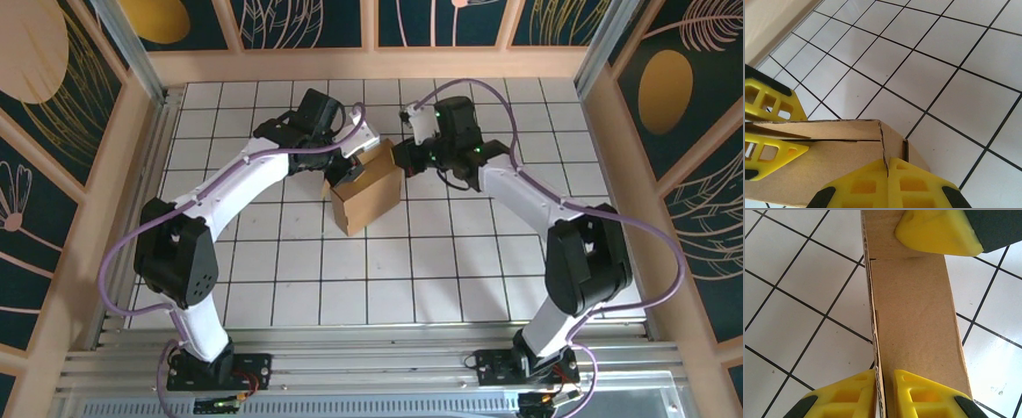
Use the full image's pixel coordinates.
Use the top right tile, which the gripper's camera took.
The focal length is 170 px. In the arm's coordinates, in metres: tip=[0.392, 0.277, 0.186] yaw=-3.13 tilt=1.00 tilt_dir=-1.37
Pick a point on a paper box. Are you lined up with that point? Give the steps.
Paper box: at (831, 159)
Spot straight below the gripper: (923, 187)
Gap right in the picture ≈ -0.048 m
Gap up in the picture ≈ 0.012 m
Picture right, in the arm's axes = (cos(yaw), sin(yaw)) = (cos(-3.13), sin(-3.13)) = (-1.000, -0.012)
Picture up, in the arm's axes = (-sin(yaw), cos(yaw)) = (0.012, -1.000)
Move = gap right · picture right + gap up · picture up = -0.048 · (-1.000, -0.012) + 0.012 · (0.012, -1.000) = (0.048, -0.011) m
New position = tip + move = (0.392, 0.277) + (0.048, -0.011) = (0.440, 0.266) m
Distance to move = √(0.048² + (-0.011)²) = 0.049 m
Lined up (within 0.02 m)? 0.049 ≥ 0.02, so no
